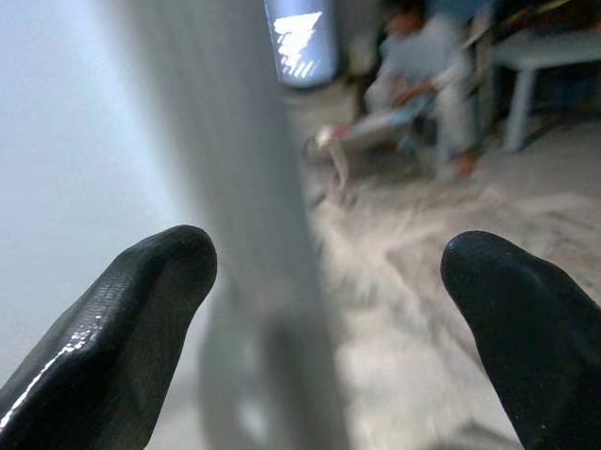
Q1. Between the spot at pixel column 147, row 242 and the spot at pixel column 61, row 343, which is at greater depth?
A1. spot at pixel column 147, row 242

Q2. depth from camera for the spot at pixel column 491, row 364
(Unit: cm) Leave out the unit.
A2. 8.3

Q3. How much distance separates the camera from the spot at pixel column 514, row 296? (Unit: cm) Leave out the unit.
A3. 7.5

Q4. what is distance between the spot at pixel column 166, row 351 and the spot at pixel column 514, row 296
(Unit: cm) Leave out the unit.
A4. 7.0

